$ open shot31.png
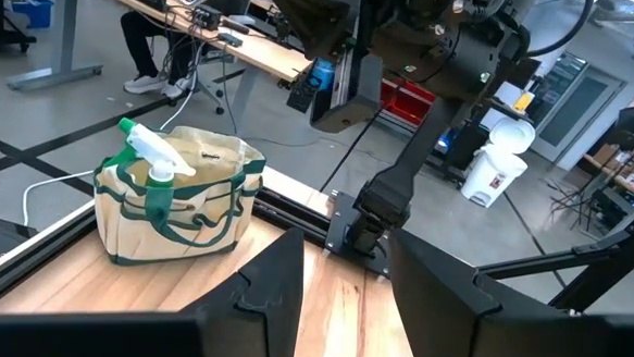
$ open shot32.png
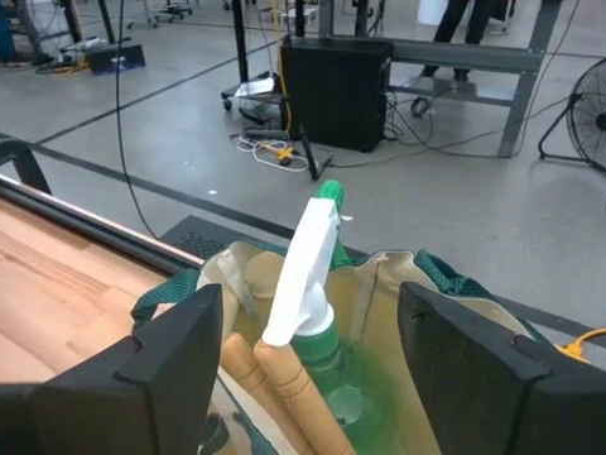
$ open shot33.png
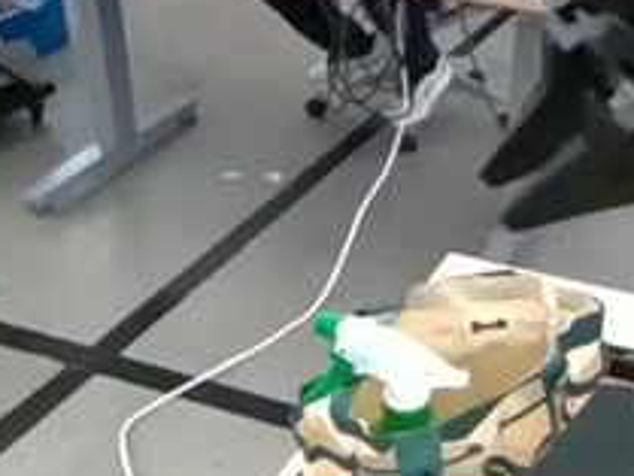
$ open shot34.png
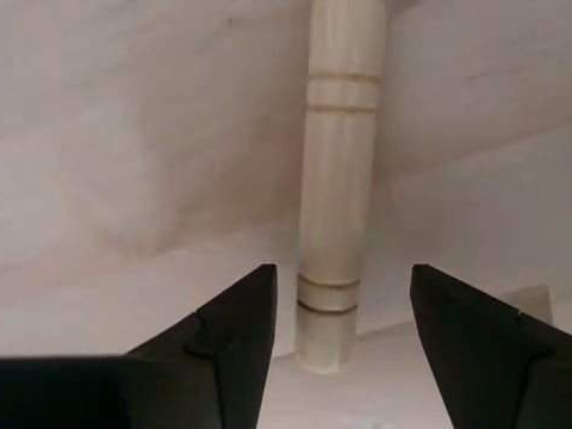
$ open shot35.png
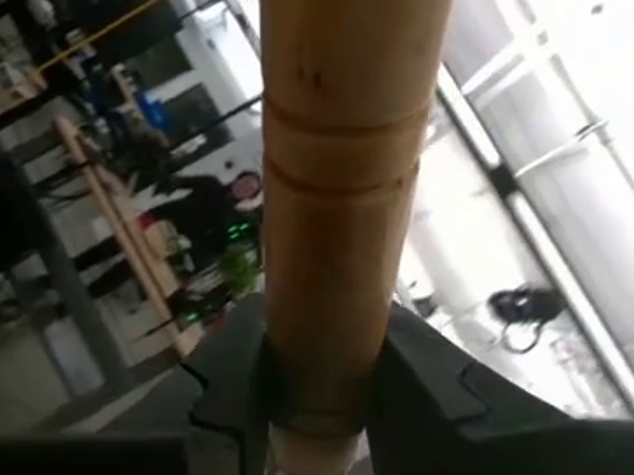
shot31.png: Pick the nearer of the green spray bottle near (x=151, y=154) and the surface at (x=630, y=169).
The green spray bottle near (x=151, y=154).
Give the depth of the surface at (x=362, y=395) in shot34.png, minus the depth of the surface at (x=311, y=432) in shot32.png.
-0.03 m.
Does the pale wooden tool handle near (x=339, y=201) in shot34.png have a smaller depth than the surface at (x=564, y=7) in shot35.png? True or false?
True.
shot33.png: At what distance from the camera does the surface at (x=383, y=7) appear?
2.65 m.
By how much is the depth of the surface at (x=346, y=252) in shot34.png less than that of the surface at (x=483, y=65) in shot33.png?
3.26 m.
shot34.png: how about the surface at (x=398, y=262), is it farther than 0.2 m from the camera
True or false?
False.
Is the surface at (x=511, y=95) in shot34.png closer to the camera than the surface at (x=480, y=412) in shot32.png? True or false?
False.
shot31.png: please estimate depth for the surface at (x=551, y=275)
3.00 m.
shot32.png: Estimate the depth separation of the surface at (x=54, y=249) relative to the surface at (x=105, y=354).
0.39 m.
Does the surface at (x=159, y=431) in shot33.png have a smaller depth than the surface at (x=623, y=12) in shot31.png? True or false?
True.
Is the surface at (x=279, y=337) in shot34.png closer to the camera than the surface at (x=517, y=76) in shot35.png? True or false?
True.
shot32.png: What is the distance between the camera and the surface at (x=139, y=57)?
4.24 m.
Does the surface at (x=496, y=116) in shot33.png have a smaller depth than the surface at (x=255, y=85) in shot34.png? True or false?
False.
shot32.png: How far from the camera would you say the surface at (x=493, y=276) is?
1.65 m.
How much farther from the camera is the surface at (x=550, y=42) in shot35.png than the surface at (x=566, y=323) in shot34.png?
2.82 m.
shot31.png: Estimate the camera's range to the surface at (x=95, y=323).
0.04 m.
